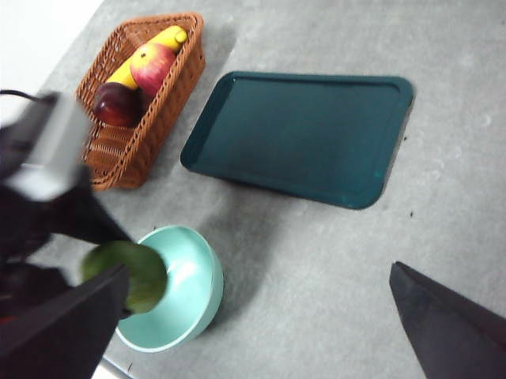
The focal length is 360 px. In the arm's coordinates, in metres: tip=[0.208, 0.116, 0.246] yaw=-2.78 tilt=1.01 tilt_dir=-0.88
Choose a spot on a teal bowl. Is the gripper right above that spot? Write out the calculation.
Teal bowl: at (186, 292)
Where the gripper would land: (379, 355)
Offset right in the image ~ -0.192 m
Offset up in the image ~ 0.069 m
Image right, in the arm's axes = (cos(yaw), sin(yaw)) = (cos(-2.78), sin(-2.78)) = (-0.935, -0.354)
Image up, in the arm's axes = (-sin(yaw), cos(yaw)) = (0.354, -0.935)
Move = offset right * image right + offset up * image up = -0.192 * (-0.935, -0.354) + 0.069 * (0.354, -0.935) = (0.204, 0.003) m
Goal = tip + move = (0.208, 0.116) + (0.204, 0.003) = (0.412, 0.119) m
Length of the move = sqrt(0.204**2 + 0.003**2) = 0.204 m
Lined up (within 0.02 m)? 0.204 >= 0.02, so no
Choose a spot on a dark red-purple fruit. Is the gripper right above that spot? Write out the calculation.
Dark red-purple fruit: at (115, 104)
Where the gripper would land: (379, 355)
Offset right in the image ~ -0.287 m
Offset up in the image ~ 0.319 m
Image right, in the arm's axes = (cos(yaw), sin(yaw)) = (cos(-2.78), sin(-2.78)) = (-0.935, -0.354)
Image up, in the arm's axes = (-sin(yaw), cos(yaw)) = (0.354, -0.935)
Move = offset right * image right + offset up * image up = -0.287 * (-0.935, -0.354) + 0.319 * (0.354, -0.935) = (0.381, -0.197) m
Goal = tip + move = (0.208, 0.116) + (0.381, -0.197) = (0.589, -0.081) m
Length of the move = sqrt(0.381**2 + (-0.197)**2) = 0.429 m
Lined up (within 0.02 m)? 0.429 >= 0.02, so no
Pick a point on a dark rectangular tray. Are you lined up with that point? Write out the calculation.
Dark rectangular tray: at (303, 134)
Where the gripper would land: (379, 355)
Offset right in the image ~ -0.044 m
Offset up in the image ~ 0.238 m
Image right, in the arm's axes = (cos(yaw), sin(yaw)) = (cos(-2.78), sin(-2.78)) = (-0.935, -0.354)
Image up, in the arm's axes = (-sin(yaw), cos(yaw)) = (0.354, -0.935)
Move = offset right * image right + offset up * image up = -0.044 * (-0.935, -0.354) + 0.238 * (0.354, -0.935) = (0.125, -0.207) m
Goal = tip + move = (0.208, 0.116) + (0.125, -0.207) = (0.333, -0.091) m
Length of the move = sqrt(0.125**2 + (-0.207)**2) = 0.242 m
Lined up (within 0.02 m)? 0.242 >= 0.02, so no
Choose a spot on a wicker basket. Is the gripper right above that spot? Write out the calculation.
Wicker basket: at (166, 103)
Where the gripper would land: (379, 355)
Offset right in the image ~ -0.220 m
Offset up in the image ~ 0.317 m
Image right, in the arm's axes = (cos(yaw), sin(yaw)) = (cos(-2.78), sin(-2.78)) = (-0.935, -0.354)
Image up, in the arm's axes = (-sin(yaw), cos(yaw)) = (0.354, -0.935)
Move = offset right * image right + offset up * image up = -0.220 * (-0.935, -0.354) + 0.317 * (0.354, -0.935) = (0.318, -0.219) m
Goal = tip + move = (0.208, 0.116) + (0.318, -0.219) = (0.526, -0.103) m
Length of the move = sqrt(0.318**2 + (-0.219)**2) = 0.386 m
Lined up (within 0.02 m)? 0.386 >= 0.02, so no
